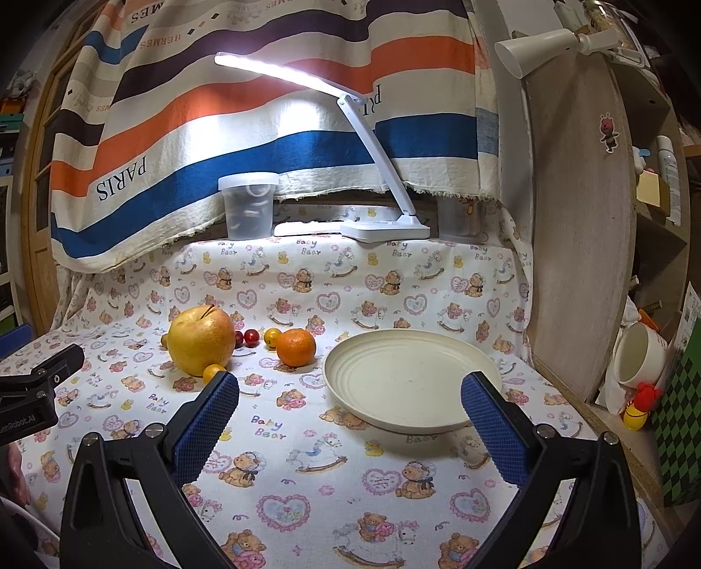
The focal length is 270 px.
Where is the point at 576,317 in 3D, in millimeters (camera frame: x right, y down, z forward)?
(293, 30, 256)

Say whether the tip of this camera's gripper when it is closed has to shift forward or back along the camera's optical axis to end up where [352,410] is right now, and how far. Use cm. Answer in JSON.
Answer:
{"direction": "forward", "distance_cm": 8.3}

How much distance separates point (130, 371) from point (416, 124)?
0.520m

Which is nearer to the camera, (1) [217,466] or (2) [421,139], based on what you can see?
(1) [217,466]

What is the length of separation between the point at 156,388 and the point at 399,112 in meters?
0.485

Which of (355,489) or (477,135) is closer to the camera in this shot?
(355,489)

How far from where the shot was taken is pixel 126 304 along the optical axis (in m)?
0.410

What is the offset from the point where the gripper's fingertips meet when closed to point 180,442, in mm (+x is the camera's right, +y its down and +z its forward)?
(-51, 6, -71)

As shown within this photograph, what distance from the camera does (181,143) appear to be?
1.050 feet

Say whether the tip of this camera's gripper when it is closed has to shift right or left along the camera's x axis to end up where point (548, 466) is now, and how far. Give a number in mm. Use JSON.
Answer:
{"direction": "right", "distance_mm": 51}

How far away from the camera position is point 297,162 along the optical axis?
0.388 metres

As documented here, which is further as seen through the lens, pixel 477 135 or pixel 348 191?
pixel 348 191

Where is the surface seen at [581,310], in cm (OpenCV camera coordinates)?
(29.4, 2.0, 24.8)

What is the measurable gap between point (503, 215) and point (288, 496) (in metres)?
0.472

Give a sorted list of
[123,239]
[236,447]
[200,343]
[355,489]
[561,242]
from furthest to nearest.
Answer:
[123,239], [561,242], [200,343], [236,447], [355,489]

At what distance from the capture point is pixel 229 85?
1.099 feet

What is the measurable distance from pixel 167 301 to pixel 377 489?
459 millimetres

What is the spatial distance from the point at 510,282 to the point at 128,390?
0.567 m

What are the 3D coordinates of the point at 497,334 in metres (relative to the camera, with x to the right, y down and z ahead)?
(0.239, 0.064, 0.389)

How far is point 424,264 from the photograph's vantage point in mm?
389

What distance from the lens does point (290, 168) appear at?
15.69 inches

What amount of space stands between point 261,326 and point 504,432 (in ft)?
1.298

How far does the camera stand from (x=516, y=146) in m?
0.350

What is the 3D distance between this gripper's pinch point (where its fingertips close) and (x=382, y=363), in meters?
0.204

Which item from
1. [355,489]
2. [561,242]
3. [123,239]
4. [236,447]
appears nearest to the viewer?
[355,489]

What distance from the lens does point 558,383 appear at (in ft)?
0.896

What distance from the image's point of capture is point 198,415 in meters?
0.072
